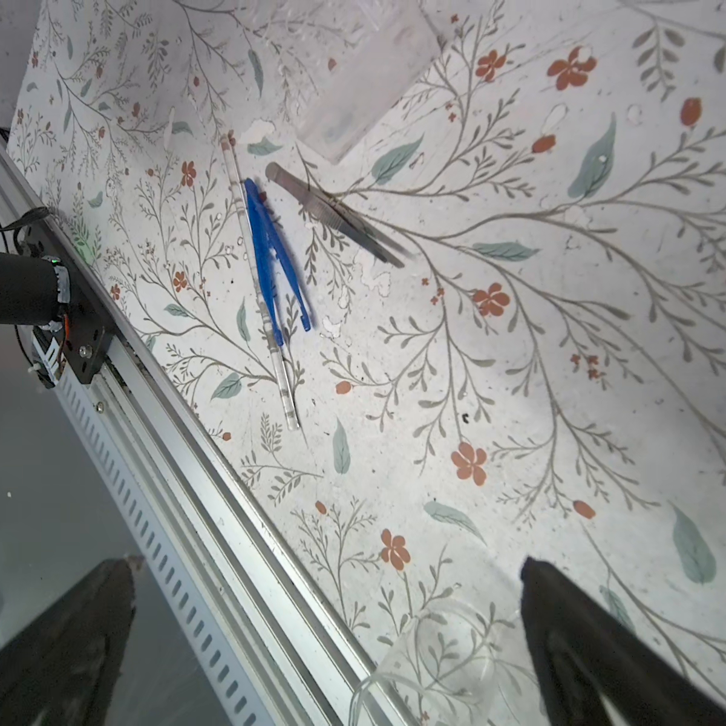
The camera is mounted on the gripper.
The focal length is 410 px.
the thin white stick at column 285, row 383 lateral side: Left.
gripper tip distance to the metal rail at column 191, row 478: 24.3 centimeters.
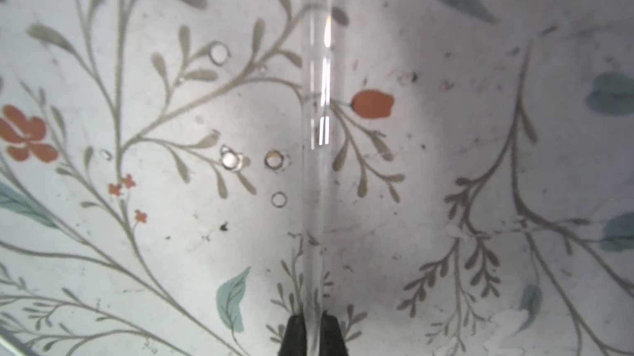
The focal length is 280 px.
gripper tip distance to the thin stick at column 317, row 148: 5.9 centimeters.
